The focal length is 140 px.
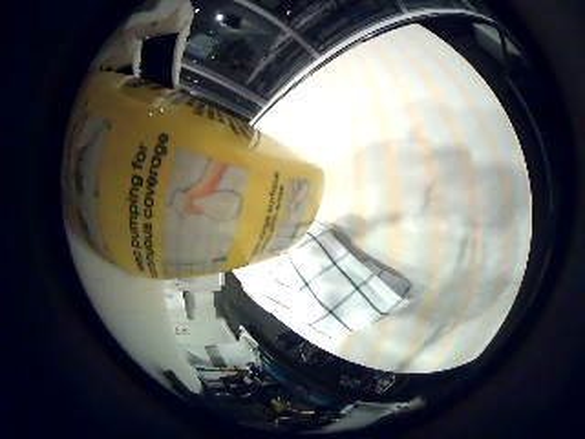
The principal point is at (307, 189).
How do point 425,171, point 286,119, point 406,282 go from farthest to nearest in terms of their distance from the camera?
point 286,119, point 425,171, point 406,282

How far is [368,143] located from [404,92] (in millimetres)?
155

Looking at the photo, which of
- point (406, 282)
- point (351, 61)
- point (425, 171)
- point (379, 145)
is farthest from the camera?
point (351, 61)

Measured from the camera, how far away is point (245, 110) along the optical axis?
205.1cm

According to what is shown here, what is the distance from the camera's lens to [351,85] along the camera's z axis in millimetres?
356

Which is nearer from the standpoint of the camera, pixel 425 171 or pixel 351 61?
pixel 425 171

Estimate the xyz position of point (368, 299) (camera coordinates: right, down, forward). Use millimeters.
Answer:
(80, 167, 148)

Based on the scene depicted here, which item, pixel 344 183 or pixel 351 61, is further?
pixel 351 61

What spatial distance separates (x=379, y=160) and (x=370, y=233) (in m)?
0.138

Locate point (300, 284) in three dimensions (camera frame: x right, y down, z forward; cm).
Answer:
(-2.2, 19.7, 22.4)

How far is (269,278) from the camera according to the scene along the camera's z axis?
33.5cm

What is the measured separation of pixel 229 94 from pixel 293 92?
2266 millimetres

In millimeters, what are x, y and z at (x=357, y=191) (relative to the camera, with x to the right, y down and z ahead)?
(90, 20, 265)

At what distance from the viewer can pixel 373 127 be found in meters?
0.275

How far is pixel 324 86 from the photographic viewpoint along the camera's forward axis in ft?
1.480

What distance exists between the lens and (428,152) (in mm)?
188

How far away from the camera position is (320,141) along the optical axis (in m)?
0.377

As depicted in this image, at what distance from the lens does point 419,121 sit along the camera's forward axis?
20.8 cm

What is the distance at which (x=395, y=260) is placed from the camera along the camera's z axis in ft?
0.596

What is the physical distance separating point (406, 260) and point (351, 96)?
407 millimetres

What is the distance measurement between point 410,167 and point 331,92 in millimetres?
357

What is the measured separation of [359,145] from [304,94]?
41.4 centimetres

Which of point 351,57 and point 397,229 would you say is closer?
point 397,229
